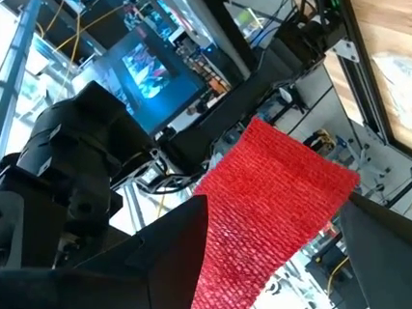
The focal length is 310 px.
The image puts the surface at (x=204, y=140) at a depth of 55.5 cm.
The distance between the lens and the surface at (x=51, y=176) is 18.4 cm.
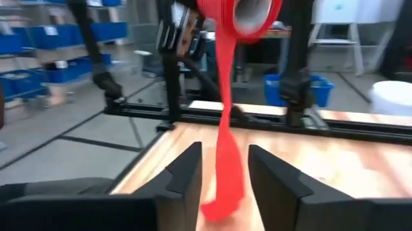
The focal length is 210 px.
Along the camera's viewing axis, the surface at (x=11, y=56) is 265.3 cm out.
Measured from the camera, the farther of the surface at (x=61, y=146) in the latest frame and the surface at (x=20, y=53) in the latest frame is the surface at (x=20, y=53) in the latest frame.
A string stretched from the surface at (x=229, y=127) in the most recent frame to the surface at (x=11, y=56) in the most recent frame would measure 338.8 cm.
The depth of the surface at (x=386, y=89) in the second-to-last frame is 58.6 cm.
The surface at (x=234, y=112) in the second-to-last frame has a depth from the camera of 55.1 cm.
